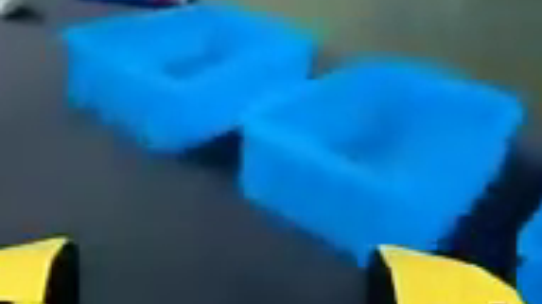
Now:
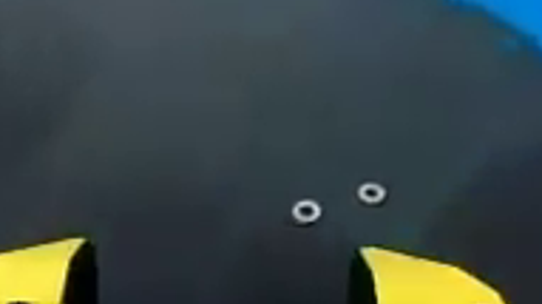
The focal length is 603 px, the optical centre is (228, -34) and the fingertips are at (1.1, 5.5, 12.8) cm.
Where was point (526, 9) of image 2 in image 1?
[338, 223]
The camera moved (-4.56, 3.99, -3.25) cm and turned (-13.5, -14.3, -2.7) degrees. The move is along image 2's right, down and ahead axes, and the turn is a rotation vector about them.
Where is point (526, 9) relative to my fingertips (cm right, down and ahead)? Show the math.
In image 1: (338, 223)
Lens distortion: too large to triangulate
Depth ≈ 30.8 cm
Right of the camera ≈ 16.7 cm
Down from the camera ≈ 2.4 cm
From the fingertips = (right, down, depth) − fingertips = (16.7, 2.4, 30.8) − (1.1, 5.5, 12.8) = (15.6, -3.1, 18.0) cm
Would closing now pinch that exact spot? no
